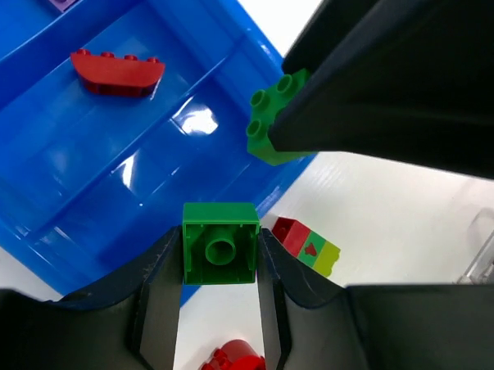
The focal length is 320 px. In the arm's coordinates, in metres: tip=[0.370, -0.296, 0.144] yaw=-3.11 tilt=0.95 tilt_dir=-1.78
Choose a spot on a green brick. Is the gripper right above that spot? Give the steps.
Green brick: pixel (219, 254)
Where the gripper would land: (220, 233)
Offset right in the image: about -0.002 m
Offset up in the image: about -0.008 m
Image right, in the arm's axes = (cos(yaw), sin(yaw)) = (cos(-3.11), sin(-3.11)) = (-1.000, -0.032)
Image up, in the arm's axes = (-sin(yaw), cos(yaw)) = (0.032, -1.000)
Move = offset right * image right + offset up * image up = -0.002 * (-1.000, -0.032) + (-0.008) * (0.032, -1.000) = (0.002, 0.008) m
Goal = tip + move = (0.370, -0.296) + (0.002, 0.008) = (0.372, -0.288) m
Distance to move = sqrt(0.002^2 + 0.008^2) = 0.008 m
Lined up (within 0.02 m)? 0.008 < 0.02, so yes
